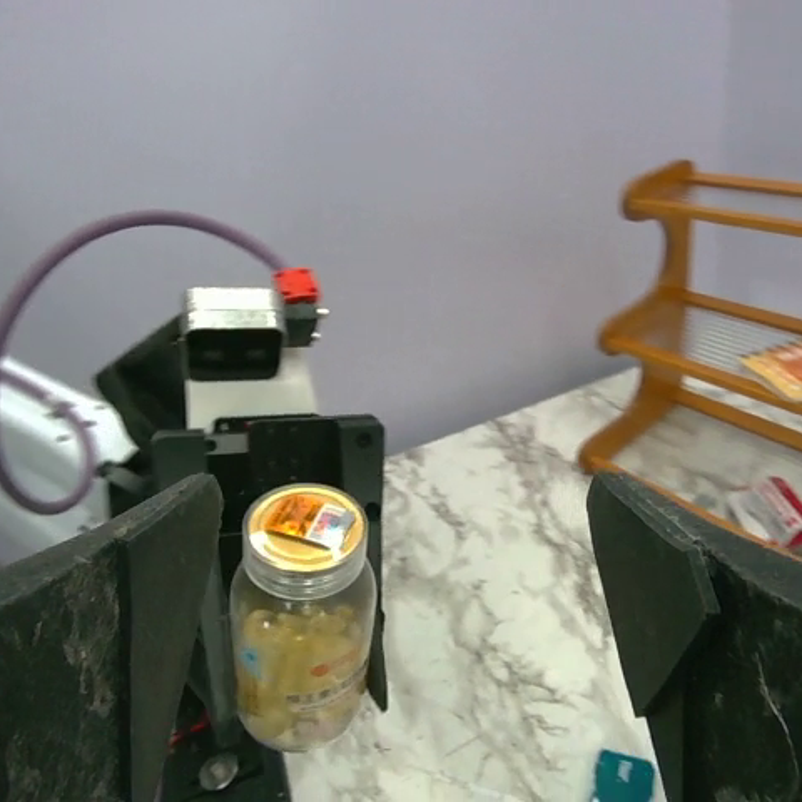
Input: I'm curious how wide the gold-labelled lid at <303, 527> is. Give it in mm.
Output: 38 mm
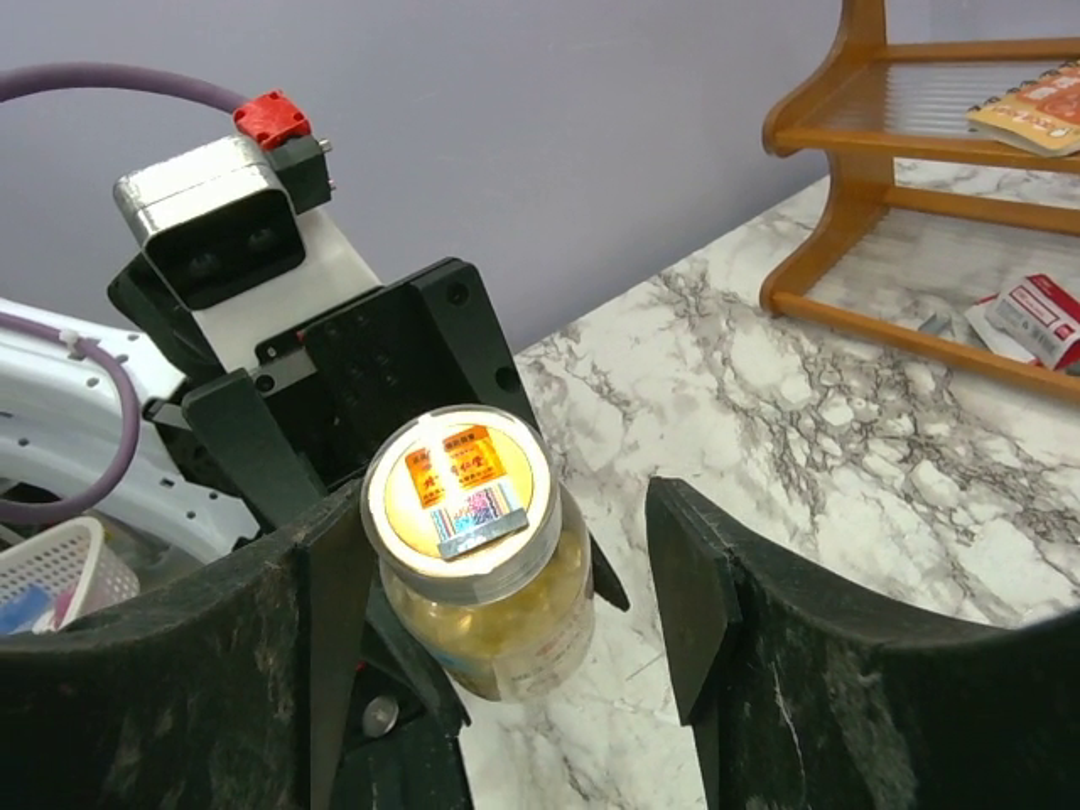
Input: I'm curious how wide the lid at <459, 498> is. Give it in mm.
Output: 39 mm
